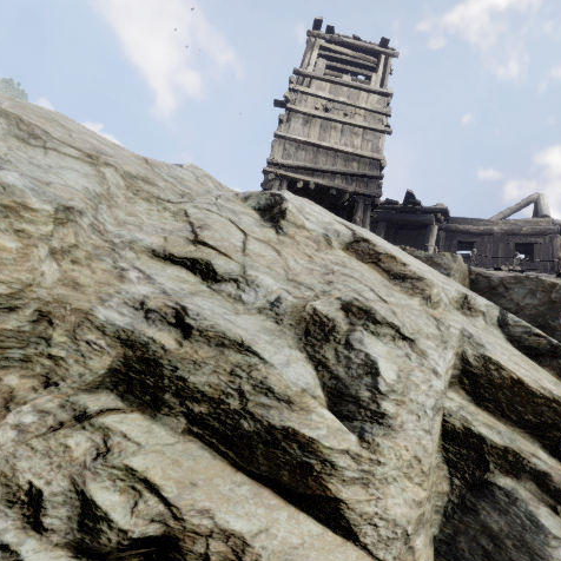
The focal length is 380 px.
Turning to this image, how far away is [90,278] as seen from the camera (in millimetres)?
2664

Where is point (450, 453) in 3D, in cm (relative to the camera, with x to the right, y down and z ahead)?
(152, 154, 339)

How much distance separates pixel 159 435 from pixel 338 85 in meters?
13.2

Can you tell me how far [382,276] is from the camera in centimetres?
399

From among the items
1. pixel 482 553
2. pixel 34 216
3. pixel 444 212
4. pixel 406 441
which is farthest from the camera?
pixel 444 212

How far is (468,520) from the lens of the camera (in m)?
3.20

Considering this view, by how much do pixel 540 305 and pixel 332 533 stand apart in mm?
5185

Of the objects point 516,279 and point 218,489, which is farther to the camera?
point 516,279

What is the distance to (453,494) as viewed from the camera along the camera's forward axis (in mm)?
3324

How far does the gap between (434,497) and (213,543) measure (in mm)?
2114

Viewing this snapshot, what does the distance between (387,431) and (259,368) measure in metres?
1.06

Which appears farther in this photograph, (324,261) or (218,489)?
(324,261)

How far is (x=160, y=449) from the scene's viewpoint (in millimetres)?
2322

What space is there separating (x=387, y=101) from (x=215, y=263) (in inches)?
474

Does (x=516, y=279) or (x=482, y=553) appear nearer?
(x=482, y=553)

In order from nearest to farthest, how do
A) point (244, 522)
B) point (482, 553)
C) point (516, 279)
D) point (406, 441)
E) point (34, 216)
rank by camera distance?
1. point (244, 522)
2. point (34, 216)
3. point (406, 441)
4. point (482, 553)
5. point (516, 279)

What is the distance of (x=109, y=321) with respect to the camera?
2.53 metres

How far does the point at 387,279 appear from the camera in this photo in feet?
12.9

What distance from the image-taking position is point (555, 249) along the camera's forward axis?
16.5 metres

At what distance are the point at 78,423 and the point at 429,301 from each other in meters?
3.11

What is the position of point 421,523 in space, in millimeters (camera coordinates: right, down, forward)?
(1041, 1801, 2802)

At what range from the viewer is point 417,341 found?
10.5 ft

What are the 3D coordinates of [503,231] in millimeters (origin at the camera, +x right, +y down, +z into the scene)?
(10370, -2285, 17674)
